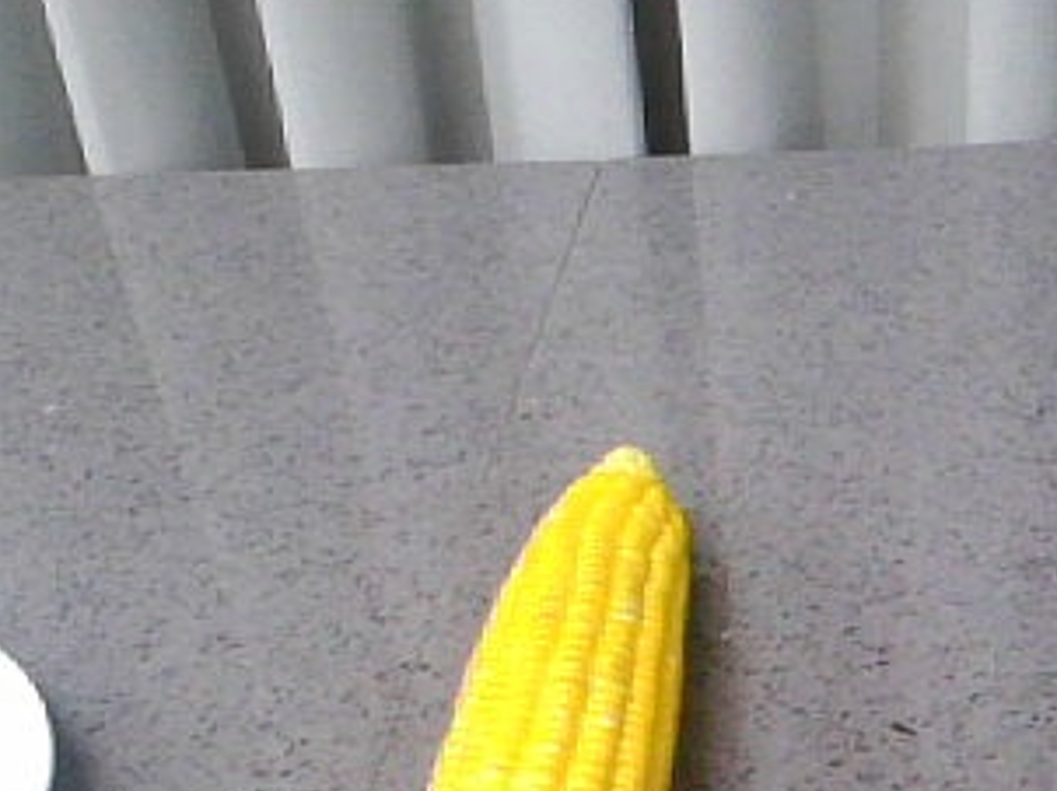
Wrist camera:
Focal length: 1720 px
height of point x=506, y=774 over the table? 1.9 inches
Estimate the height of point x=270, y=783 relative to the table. 0.0 inches
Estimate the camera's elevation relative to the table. 10.6 inches
